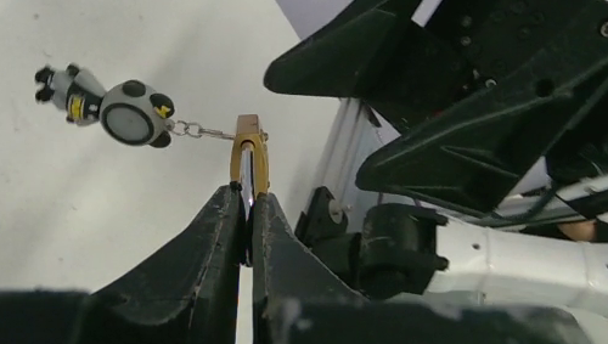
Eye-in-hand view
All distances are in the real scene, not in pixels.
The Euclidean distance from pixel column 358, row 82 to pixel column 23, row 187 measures 9.4 in.
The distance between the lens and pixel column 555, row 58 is 8.2 in.
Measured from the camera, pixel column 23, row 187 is 13.6 in away.
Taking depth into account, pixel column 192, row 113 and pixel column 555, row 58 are 14.0 in apart.
